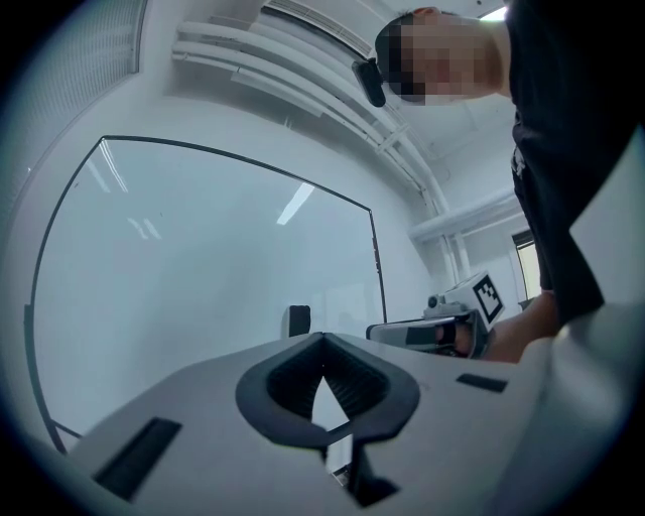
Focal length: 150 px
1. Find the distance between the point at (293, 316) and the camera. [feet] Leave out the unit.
1.2
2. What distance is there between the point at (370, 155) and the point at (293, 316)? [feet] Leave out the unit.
7.4
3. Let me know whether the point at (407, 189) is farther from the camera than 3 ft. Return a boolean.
true
